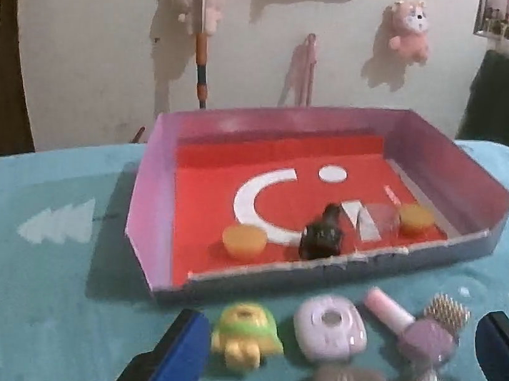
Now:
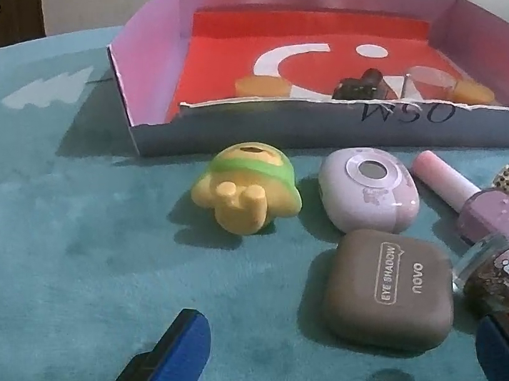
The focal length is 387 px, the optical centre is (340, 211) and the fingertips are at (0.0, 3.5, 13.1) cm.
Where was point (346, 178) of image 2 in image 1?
[312, 327]
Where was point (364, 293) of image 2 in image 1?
out of view
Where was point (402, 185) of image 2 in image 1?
[353, 328]
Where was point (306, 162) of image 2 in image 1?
[283, 304]
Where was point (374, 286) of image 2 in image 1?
out of view
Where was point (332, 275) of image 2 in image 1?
out of view
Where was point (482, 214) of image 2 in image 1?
[414, 341]
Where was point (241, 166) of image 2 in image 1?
[239, 329]
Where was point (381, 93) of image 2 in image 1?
[339, 233]
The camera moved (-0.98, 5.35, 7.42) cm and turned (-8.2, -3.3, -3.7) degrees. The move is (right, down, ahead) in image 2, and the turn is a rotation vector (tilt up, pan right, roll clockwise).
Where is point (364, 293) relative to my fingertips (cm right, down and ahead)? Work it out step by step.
Same point in image 1: out of view, so can't triangulate
Depth by eye ~ 13.5 cm
Right of the camera = (x - centre x) * depth / focal length = (364 - 340) * 13.5 / 387 = 0.8 cm
Down from the camera = (y - centre y) * depth / focal length = (293 - 211) * 13.5 / 387 = 2.9 cm
Offset = (right, down, depth) - fingertips = (0.8, 2.9, 13.5) - (0.0, 3.5, 13.1) = (0.8, -0.6, 0.4) cm
Would the fingertips close on that exact spot? maybe
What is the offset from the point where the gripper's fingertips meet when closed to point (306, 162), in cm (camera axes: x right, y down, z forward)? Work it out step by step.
Same point in image 1: (283, 304)
Lens distortion: small
With the camera's turn undone = (283, 304) rotated by (8.2, 3.3, 3.7) degrees = (303, 244)
Disparity in y = 244 - 162 = 82 px
Pixels from centre = 244 - 211 = 33 px
Depth = (focal length * move down - pixels from centre * move ahead) / disparity = (387 * 5.35 - 33 * 7.42) / 82 = (2070.45 - 244.86) / 82 = 1825.59 / 82 = 22.3 cm
Right of the camera = (x - centre x) * depth / focal length = (306 - 340) * 22.3 / 387 = -2.0 cm
Down from the camera = (y - centre y) * depth / focal length = (162 - 211) * 22.3 / 387 = -2.8 cm
Offset = (right, down, depth) - fingertips = (-2.0, -2.8, 22.3) - (0.0, 3.5, 13.1) = (-2.0, -6.3, 9.2) cm
Would the fingertips close on that exact spot? no
